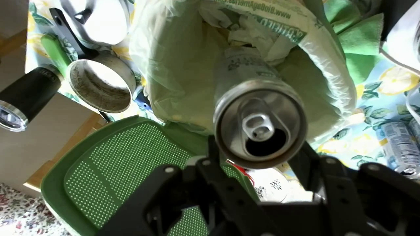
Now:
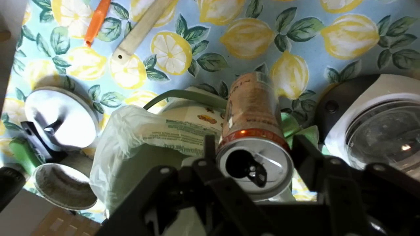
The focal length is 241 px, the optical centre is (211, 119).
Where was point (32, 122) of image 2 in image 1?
[60, 11]
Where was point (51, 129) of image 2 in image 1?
[81, 16]
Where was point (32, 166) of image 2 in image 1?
[65, 66]
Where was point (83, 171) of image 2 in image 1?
[116, 70]
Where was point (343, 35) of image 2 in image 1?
out of view
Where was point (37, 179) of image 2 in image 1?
[72, 78]
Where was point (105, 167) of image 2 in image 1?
[146, 29]
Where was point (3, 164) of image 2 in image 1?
[38, 65]
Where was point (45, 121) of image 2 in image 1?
[74, 10]
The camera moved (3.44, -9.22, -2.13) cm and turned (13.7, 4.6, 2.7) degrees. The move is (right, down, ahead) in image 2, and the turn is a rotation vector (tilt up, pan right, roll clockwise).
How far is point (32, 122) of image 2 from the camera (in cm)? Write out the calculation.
In image 1: (60, 11)
Lens distortion: small
Corrected for the turn = (60, 11) rotated by (-13.7, -4.6, -2.7) degrees = (40, 78)
Shift in y = 78 − 122 = -44 px
Pixels from centre = 78 − 119 = -41 px
Depth = (focal length × move down − pixels from centre × move ahead) ÷ shift = (241 × (-9.22) − (-41) × (-2.13)) ÷ (-44) = (-2222.02 − 87.33) ÷ (-44) = -2309.35 ÷ (-44) = 52.5 cm
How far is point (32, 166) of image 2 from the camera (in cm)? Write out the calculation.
In image 1: (65, 66)
Lens distortion: small
Corrected for the turn = (65, 66) rotated by (-13.7, -4.6, -2.7) degrees = (39, 131)
Shift in y = 131 − 166 = -35 px
Pixels from centre = 131 − 119 = 12 px
Depth = (focal length × move down − pixels from centre × move ahead) ÷ shift = (241 × (-9.22) − 12 × (-2.13)) ÷ (-35) = (-2222.02 − (-25.56)) ÷ (-35) = -2196.46 ÷ (-35) = 62.8 cm
